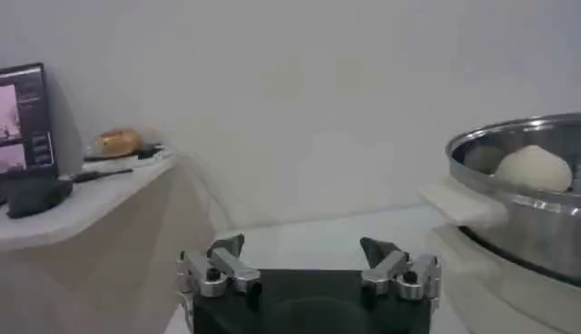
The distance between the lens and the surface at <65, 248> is 806 millimeters.
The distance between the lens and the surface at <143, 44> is 633 millimeters.
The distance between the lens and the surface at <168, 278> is 810 millimeters.
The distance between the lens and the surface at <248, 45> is 615 millimeters.
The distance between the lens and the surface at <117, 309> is 858 millimeters.
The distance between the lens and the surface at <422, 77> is 605 millimeters.
